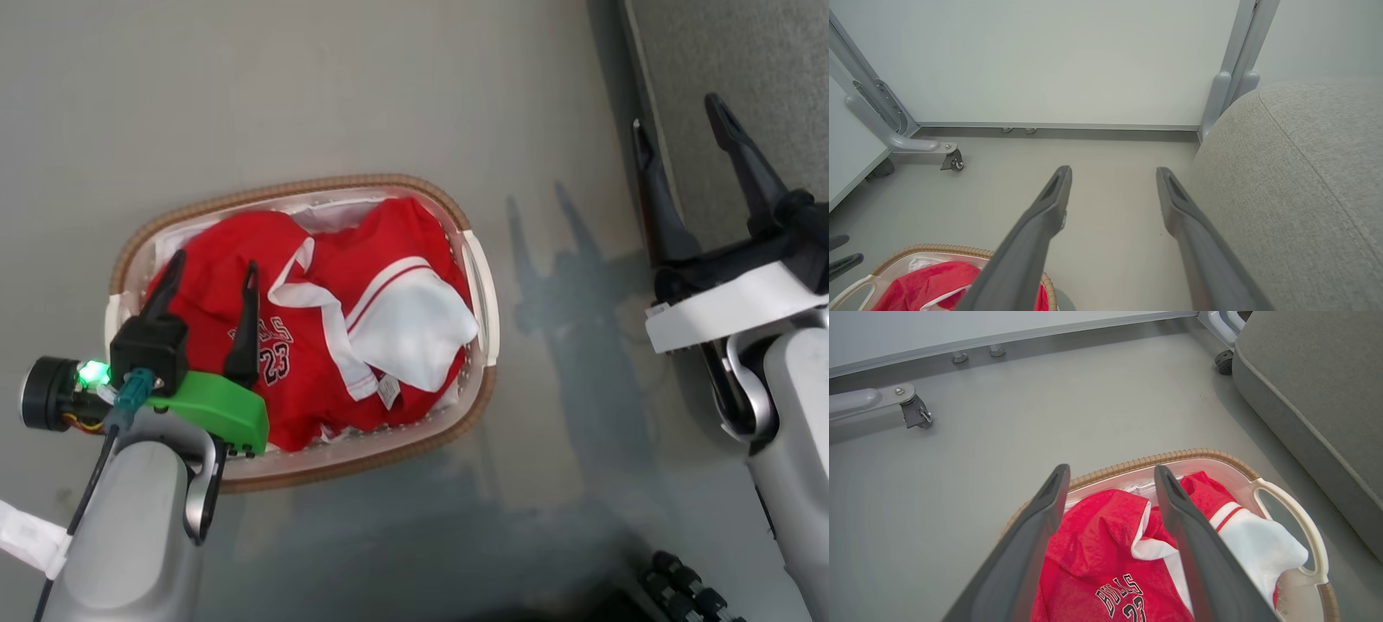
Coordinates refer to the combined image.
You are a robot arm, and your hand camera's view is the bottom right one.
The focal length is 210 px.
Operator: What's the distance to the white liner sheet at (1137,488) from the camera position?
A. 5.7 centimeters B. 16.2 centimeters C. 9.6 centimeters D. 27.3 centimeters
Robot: D
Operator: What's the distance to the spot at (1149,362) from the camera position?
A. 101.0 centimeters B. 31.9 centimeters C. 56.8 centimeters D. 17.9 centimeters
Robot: C
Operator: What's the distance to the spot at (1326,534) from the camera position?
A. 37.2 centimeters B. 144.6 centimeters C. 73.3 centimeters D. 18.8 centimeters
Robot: A
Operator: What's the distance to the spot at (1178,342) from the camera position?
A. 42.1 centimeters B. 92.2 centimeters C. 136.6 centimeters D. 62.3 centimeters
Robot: D
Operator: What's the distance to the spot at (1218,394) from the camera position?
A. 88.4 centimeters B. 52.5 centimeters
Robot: B
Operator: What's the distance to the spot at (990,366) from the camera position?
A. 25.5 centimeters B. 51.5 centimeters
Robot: B
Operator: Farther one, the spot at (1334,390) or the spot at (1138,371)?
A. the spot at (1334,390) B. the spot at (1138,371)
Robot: B
